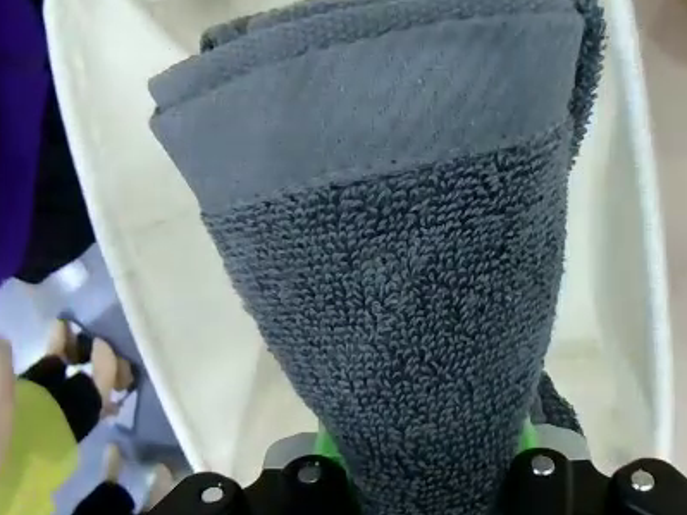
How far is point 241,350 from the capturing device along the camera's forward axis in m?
0.323

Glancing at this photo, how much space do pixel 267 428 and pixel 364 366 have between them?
24.4 cm

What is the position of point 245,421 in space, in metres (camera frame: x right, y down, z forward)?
(-0.052, 0.085, 0.318)

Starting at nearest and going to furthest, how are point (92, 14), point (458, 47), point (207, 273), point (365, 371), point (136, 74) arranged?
1. point (458, 47)
2. point (365, 371)
3. point (92, 14)
4. point (136, 74)
5. point (207, 273)

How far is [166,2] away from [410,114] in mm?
257

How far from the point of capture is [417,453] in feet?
0.324

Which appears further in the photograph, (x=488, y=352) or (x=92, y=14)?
(x=92, y=14)

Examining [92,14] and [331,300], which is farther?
[92,14]

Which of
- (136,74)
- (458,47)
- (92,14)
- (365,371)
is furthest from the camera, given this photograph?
(136,74)

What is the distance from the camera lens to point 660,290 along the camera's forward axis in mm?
180

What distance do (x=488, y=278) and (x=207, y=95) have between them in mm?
48

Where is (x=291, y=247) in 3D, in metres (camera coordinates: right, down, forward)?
(-0.007, -0.001, 0.088)

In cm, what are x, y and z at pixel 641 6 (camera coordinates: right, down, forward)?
(14.3, -12.3, 26.2)

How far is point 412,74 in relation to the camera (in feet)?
0.245

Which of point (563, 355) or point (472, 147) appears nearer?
point (472, 147)

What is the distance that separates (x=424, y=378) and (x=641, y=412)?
6.56 inches

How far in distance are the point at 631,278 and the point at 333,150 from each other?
0.168 meters

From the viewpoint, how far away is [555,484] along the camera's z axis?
3.80 inches

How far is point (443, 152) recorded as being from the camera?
0.255 ft

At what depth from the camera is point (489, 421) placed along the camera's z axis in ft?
0.320

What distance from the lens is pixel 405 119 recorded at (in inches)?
3.02

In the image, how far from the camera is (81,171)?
258 mm
